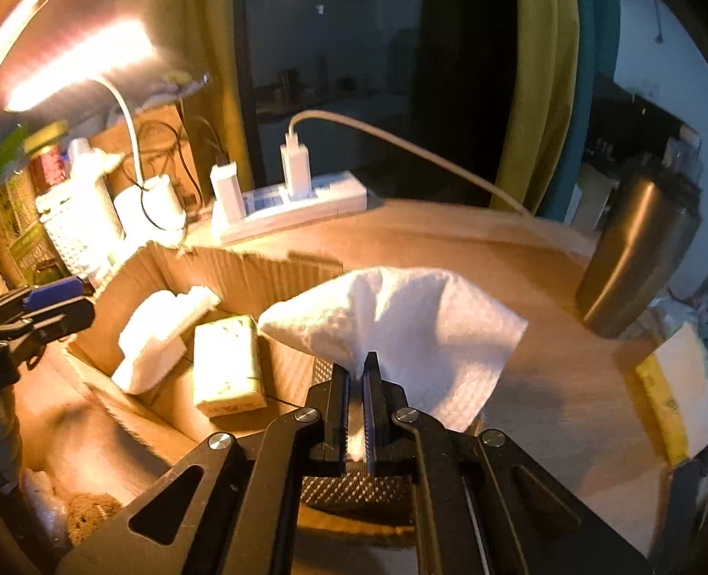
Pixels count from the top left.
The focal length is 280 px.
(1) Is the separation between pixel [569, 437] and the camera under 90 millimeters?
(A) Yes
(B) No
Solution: (B)
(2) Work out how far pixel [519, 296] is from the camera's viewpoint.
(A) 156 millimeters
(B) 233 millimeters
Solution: (B)
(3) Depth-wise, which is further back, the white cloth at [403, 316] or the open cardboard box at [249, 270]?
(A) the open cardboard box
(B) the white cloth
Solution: (A)
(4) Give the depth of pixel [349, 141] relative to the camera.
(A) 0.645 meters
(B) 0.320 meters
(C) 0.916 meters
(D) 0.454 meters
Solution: (A)
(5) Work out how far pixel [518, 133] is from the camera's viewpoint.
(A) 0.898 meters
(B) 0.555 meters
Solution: (B)
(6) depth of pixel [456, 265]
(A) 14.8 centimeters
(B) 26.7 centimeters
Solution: (B)
